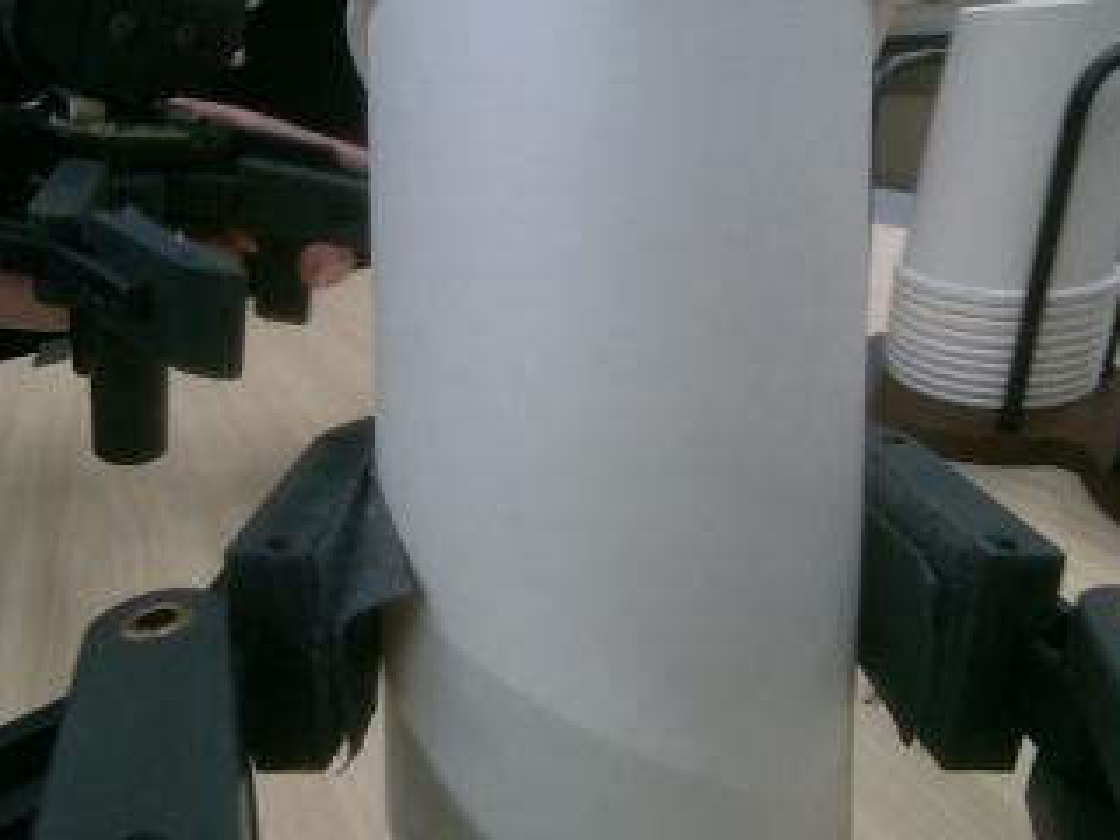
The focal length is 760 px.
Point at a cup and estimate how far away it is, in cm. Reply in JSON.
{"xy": [621, 351], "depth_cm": 6.1}
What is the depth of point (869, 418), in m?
0.292
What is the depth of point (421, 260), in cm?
6.6
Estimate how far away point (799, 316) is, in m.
0.064
